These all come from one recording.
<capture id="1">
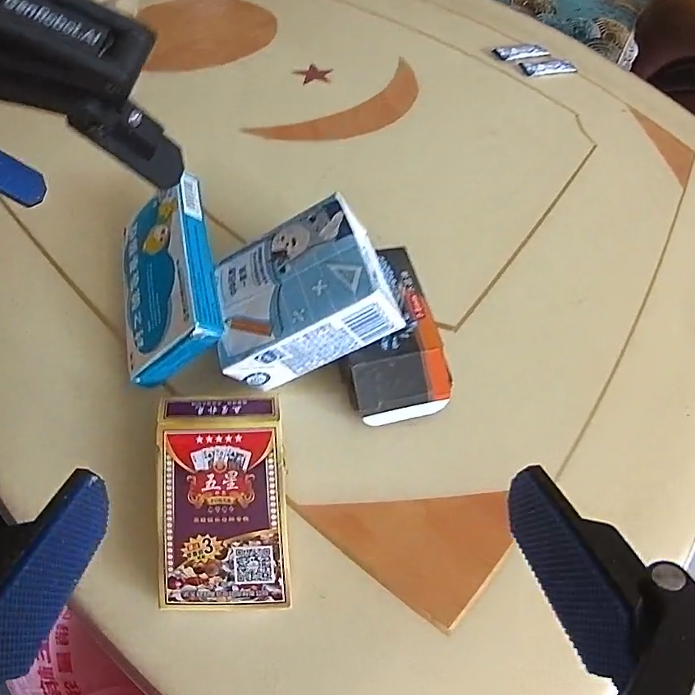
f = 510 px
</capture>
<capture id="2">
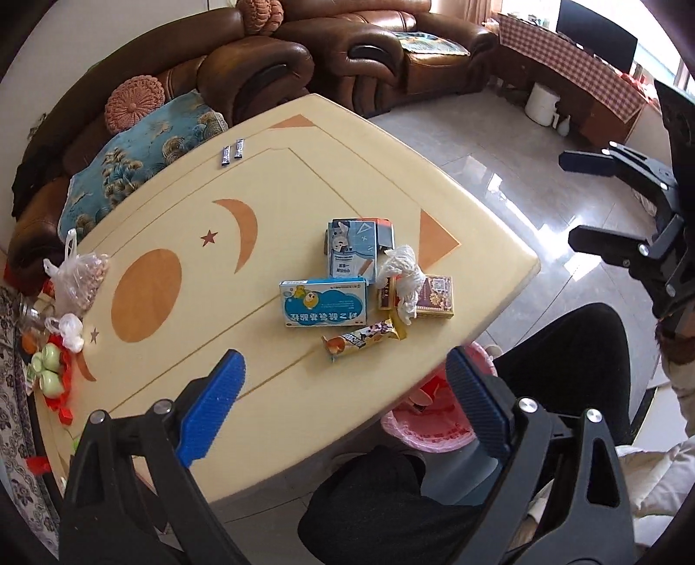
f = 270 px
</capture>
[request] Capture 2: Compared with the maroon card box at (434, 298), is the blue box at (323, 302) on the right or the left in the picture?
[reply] left
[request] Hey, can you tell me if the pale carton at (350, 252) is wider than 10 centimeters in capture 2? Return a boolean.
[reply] false
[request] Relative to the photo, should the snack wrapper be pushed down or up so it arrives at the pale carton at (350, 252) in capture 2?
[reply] up
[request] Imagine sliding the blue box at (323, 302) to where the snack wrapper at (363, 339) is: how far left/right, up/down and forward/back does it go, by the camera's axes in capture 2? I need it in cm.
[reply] 4.9 to the right, 4.5 down and 1.1 back
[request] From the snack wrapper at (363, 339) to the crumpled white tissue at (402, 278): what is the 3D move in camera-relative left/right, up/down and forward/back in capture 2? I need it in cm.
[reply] 4.9 to the right, 7.6 up and 0.4 forward
